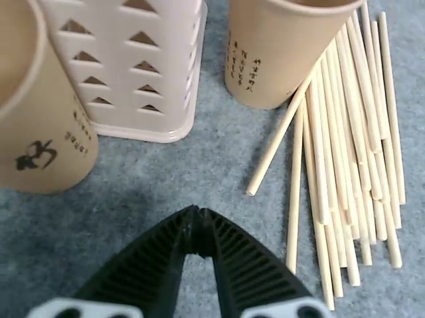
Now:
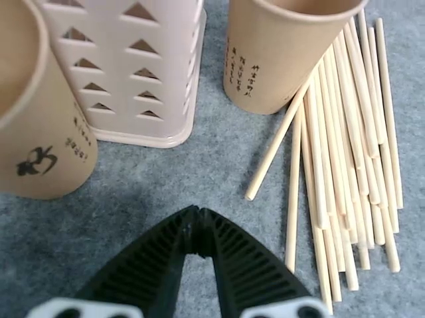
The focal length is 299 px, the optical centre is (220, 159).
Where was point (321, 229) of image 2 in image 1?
[323, 224]
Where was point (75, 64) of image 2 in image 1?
[74, 57]
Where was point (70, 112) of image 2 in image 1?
[70, 106]
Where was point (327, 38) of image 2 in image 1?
[330, 32]
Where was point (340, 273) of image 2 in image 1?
[341, 268]
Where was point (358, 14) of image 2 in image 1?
[361, 7]
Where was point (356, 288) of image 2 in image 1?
[358, 284]
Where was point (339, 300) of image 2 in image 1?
[341, 295]
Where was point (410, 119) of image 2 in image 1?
[412, 114]
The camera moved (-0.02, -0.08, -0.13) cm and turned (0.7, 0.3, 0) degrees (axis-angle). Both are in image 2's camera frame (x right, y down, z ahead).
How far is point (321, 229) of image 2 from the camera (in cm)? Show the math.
Match in image 1: (323, 224)
Lens distortion: small
With the camera's turn undone = (323, 224) rotated by (-0.7, -0.3, 0) degrees = (322, 228)
Parallax in x = 322 - 321 = 1 px, too small to triangulate
Depth ≈ 17.2 cm
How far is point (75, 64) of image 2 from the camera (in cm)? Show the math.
Match in image 1: (74, 57)
Lens distortion: small
With the camera's turn undone = (74, 57) rotated by (-0.7, -0.3, 0) degrees = (73, 61)
Parallax in y = 61 - 64 = -3 px, too small to triangulate
Depth ≈ 12.9 cm
